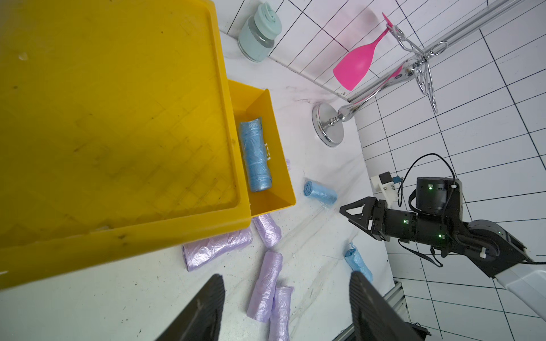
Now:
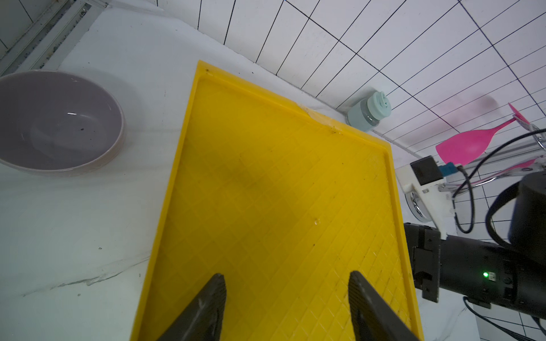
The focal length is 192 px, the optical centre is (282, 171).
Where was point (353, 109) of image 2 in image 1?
[243, 30]
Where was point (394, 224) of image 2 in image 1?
[218, 92]
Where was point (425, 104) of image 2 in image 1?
[317, 22]
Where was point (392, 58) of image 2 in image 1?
out of view
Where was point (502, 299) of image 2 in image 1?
moved
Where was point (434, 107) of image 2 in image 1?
[326, 25]
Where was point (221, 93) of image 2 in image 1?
out of view
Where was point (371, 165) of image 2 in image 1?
[179, 20]
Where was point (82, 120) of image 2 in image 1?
out of view
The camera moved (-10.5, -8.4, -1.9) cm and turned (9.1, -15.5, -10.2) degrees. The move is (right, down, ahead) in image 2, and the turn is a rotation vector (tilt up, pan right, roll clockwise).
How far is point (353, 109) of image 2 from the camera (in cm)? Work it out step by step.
Match in image 1: (243, 30)
Lens distortion: small, but non-square pixels can throw off triangulation
Depth ≈ 52.7 cm
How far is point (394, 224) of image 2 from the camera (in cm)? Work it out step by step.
Match in image 1: (218, 92)
Lens distortion: small
Without the rotation = (218, 92) rotated by (-9.1, 15.5, 10.2) degrees = (285, 124)
Disparity in x = 285 − 394 = -109 px
Pixels from centre = 285 − 282 = 3 px
Depth = (focal length × move right − pixels from centre × move ahead) ÷ disparity = (192 × (-10.5) − 3 × (-1.9)) ÷ (-109) = (-2016 − (-5.7)) ÷ (-109) = -2010.3 ÷ (-109) = 18.4 cm
